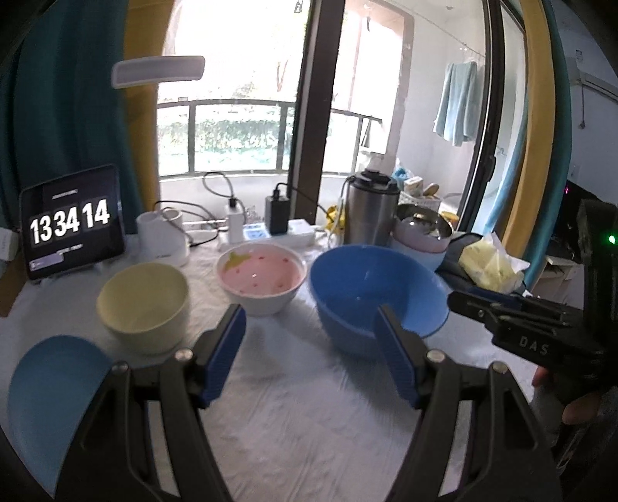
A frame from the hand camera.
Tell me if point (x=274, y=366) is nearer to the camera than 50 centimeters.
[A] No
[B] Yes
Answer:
B
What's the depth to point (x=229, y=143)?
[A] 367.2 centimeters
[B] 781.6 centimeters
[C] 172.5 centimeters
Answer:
C
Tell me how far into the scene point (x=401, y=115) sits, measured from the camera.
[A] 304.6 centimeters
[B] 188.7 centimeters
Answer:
B
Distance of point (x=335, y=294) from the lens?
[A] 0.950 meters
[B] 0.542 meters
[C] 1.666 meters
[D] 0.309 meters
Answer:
D
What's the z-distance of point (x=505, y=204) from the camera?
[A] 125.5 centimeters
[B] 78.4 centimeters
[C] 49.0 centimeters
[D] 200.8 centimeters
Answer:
B
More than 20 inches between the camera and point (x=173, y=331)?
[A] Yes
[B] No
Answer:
B
